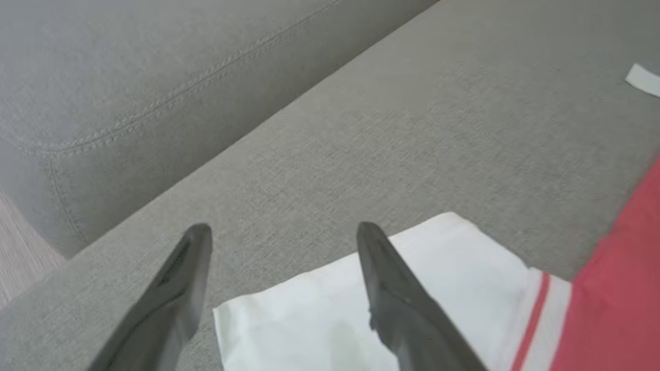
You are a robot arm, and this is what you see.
Question: Can you tell how far point 595,116 is from the camera? In cm, please. Reply in plain English.
Answer: Point 595,116 lies at roughly 26.4 centimetres from the camera.

Question: Give me the range from the camera to point 155,1. In cm, please. Reply in plain English.
Answer: Point 155,1 sits 33.9 centimetres from the camera.

Question: What's the depth to point 532,1? In cm, please. Reply in plain English.
Answer: From the viewpoint of this photo, point 532,1 is 35.4 centimetres away.

Question: Need to know the nearer one: point 61,330 or point 439,196. Reply in plain English.
Answer: In this photo, of point 61,330 and point 439,196, the one closer to the camera is point 61,330.

Question: Identify the one closer to the camera: point 624,253 or point 86,310. Reply in plain English.
Answer: Between point 624,253 and point 86,310, the one more in the foreground is point 86,310.

